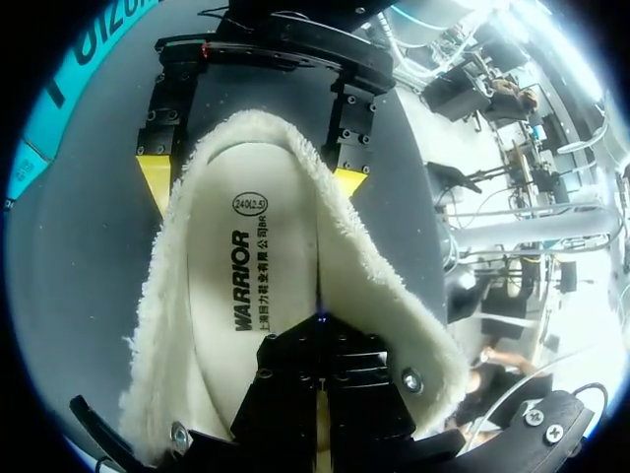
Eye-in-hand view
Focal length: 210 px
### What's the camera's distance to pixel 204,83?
I'd estimate 11.0 cm.

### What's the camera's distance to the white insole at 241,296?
I'd estimate 9.3 cm.

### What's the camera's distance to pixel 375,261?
I'd estimate 8.1 cm.

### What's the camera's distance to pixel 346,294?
I'd estimate 9.3 cm.

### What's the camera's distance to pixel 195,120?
I'd estimate 10.9 cm.

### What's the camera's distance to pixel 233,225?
I'd estimate 9.2 cm.

